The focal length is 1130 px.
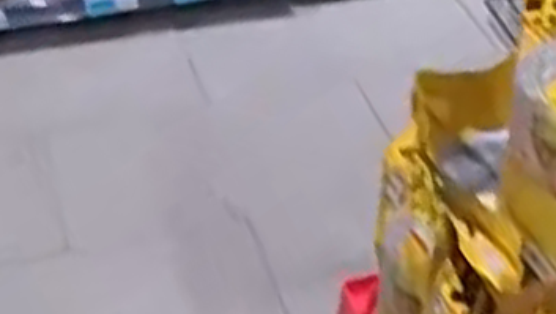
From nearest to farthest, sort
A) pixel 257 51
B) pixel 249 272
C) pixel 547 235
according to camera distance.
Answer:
pixel 547 235 → pixel 249 272 → pixel 257 51

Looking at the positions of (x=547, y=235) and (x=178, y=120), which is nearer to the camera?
(x=547, y=235)

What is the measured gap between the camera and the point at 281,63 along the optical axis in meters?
2.434

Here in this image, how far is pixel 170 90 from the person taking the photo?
96.66 inches

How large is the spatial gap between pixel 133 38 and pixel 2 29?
27.6 centimetres

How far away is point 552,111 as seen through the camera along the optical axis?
69.7 centimetres

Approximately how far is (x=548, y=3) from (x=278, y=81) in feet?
5.750

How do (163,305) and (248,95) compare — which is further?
(248,95)

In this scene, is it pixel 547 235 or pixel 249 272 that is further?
pixel 249 272

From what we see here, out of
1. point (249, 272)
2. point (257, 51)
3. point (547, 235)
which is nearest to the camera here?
point (547, 235)

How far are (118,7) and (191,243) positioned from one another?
0.746 meters

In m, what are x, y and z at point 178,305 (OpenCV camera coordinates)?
(-0.159, 0.236, 1.812)

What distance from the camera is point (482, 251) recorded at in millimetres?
791

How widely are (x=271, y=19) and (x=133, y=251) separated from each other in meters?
0.773

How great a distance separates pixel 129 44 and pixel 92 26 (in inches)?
3.53

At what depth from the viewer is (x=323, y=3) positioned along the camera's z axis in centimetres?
247.0

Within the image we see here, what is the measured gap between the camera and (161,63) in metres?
2.426

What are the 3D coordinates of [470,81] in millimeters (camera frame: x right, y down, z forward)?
(156, -61, 913)

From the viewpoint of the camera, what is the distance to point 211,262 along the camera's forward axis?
5.933 ft

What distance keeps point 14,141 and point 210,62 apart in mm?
469

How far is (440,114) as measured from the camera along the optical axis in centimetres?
92.9

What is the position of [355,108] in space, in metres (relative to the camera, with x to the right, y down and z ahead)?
(0.172, -0.109, 2.509)

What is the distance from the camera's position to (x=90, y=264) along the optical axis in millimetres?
1854
